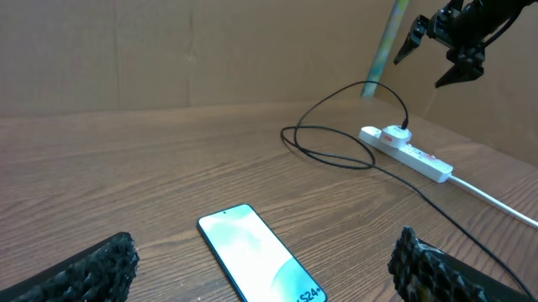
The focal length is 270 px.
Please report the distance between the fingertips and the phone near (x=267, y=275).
8.2 inches
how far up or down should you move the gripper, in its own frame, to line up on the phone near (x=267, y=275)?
down: 6.5 inches
